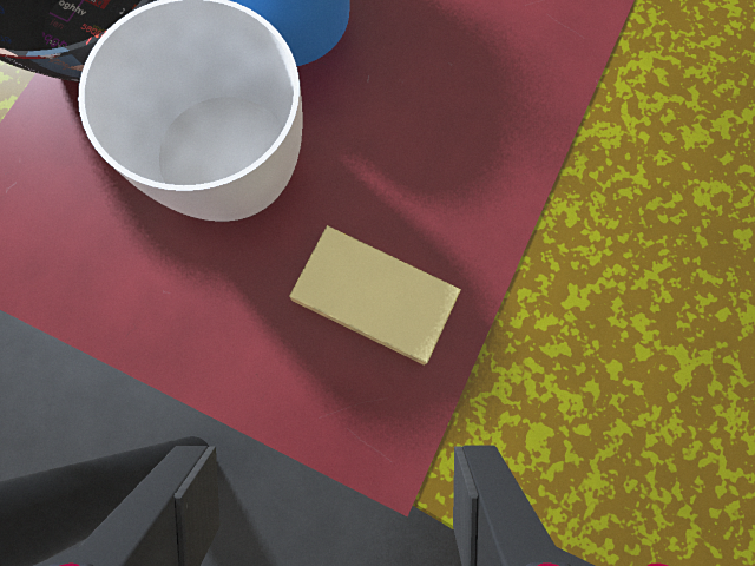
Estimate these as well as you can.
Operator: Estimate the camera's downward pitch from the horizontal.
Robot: 78 deg
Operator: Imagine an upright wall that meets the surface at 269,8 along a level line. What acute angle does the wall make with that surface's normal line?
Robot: 90 deg
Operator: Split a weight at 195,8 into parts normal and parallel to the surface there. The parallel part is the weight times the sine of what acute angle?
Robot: 90 deg
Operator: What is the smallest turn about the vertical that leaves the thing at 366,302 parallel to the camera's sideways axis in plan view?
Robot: 26 deg
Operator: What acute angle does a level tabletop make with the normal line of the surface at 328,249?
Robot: 90 deg
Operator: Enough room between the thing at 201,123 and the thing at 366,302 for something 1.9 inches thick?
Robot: no
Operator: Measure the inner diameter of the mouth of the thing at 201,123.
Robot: 4.1 inches
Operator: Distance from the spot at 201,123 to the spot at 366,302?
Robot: 6.4 inches
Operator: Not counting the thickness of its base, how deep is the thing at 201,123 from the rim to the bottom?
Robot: 3.0 inches
